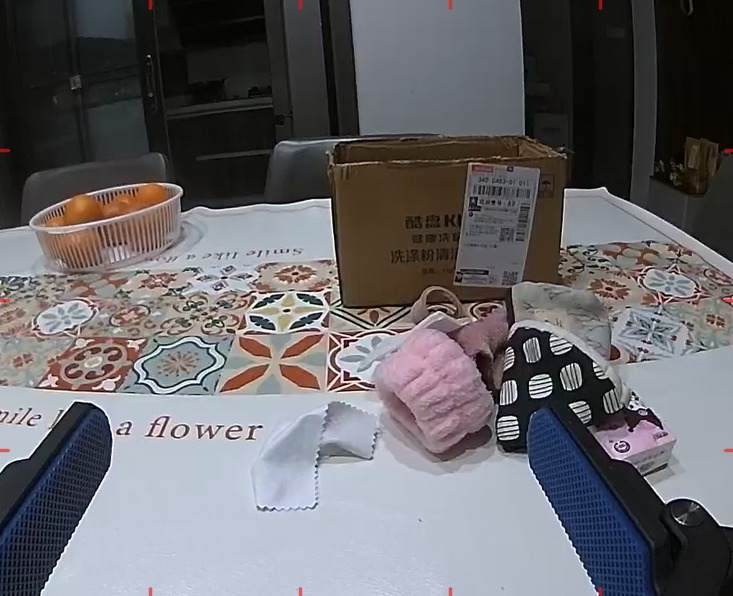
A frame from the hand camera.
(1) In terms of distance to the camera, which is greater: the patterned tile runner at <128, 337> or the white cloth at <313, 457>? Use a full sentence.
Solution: Of the patterned tile runner at <128, 337> and the white cloth at <313, 457>, the one sitting further away is the patterned tile runner.
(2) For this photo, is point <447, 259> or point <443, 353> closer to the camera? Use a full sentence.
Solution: Between point <447, 259> and point <443, 353>, the lens is nearest to point <443, 353>.
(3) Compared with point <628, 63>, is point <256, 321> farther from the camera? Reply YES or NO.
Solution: NO
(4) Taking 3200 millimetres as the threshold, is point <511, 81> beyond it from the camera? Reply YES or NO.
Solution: NO
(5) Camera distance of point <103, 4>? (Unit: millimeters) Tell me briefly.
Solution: Point <103, 4> appears at a camera distance of 1499 millimetres.
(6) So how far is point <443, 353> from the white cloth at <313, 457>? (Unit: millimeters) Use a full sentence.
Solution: The distance of point <443, 353> from the white cloth at <313, 457> is about 108 millimetres.
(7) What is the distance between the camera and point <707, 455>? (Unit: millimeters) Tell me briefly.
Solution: Point <707, 455> is at a depth of 292 millimetres.
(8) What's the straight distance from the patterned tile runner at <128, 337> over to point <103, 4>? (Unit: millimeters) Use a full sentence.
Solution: The Euclidean distance from the patterned tile runner at <128, 337> to point <103, 4> measures 1707 millimetres.
